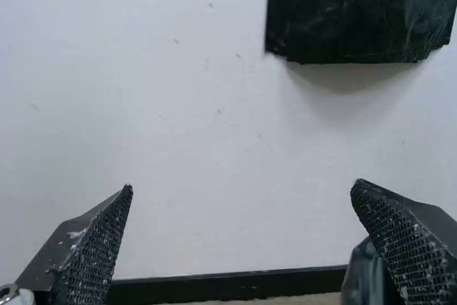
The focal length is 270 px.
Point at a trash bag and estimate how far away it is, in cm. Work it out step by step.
Position in the image: (335, 13)
Edges: (267, 13), (455, 13)
Apparent span = 455 - 267 = 188 px
Physical span: about 31.3 cm
Depth = focal length * physical span / apparent span = 270 * 31.3 / 188 = 45.0 cm
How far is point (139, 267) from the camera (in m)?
0.598
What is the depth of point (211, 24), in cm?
46.0
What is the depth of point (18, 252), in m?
0.578
